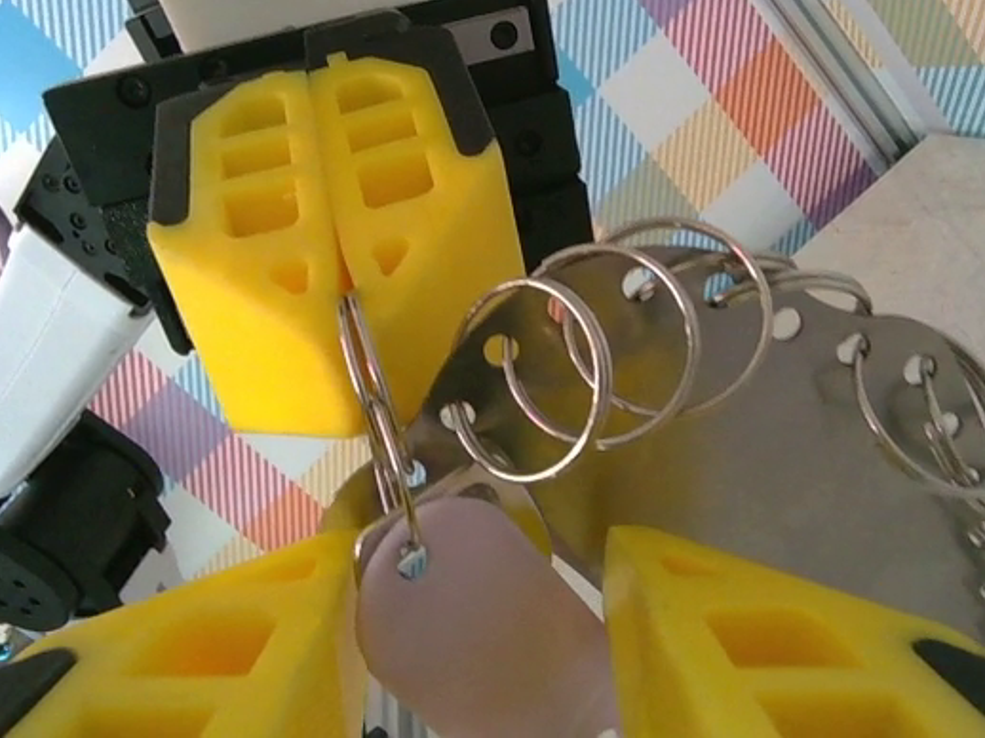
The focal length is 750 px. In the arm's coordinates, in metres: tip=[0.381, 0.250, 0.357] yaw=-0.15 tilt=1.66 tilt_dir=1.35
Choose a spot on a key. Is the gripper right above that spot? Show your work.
Key: pixel (480, 626)
Spot straight below the gripper: (486, 565)
Error right in the picture ≈ -0.001 m
Error up in the picture ≈ -0.009 m
Picture right, in the arm's axes = (cos(yaw), sin(yaw)) = (cos(-0.15), sin(-0.15)) = (0.989, -0.149)
Picture up, in the arm's axes = (-sin(yaw), cos(yaw)) = (0.149, 0.989)
Move = error right × picture right + error up × picture up = -0.001 × (0.989, -0.149) + (-0.009) × (0.149, 0.989) = (-0.002, -0.009) m
Target = tip + move = (0.381, 0.250) + (-0.002, -0.009) = (0.379, 0.241) m
Length of the move = √((-0.002)² + (-0.009)²) = 0.009 m
Lined up (within 0.02 m)? 0.009 < 0.02, so yes
